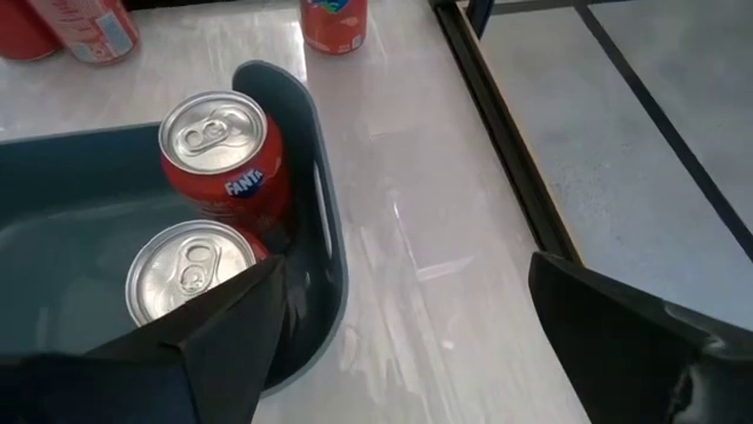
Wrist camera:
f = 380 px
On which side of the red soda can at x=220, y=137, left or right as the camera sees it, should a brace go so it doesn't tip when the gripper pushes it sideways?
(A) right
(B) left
(B) left
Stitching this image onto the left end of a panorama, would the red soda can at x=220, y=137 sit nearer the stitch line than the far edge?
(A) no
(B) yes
(A) no
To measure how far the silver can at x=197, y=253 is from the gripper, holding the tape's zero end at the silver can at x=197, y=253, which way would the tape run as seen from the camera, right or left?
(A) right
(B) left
(A) right
